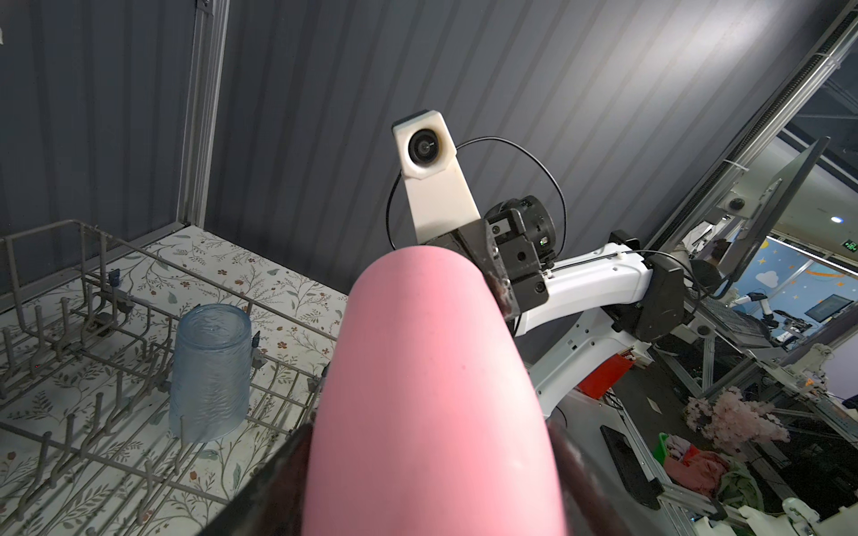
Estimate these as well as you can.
How far does the grey-blue cup at (x=210, y=387) lie from the point of view of this shot? Reply in plain English.
Roughly 0.322 metres from the viewpoint.
From end to end, how long is the grey-blue cup at (x=210, y=387)? Reply in plain English.
Maybe 0.152 metres.
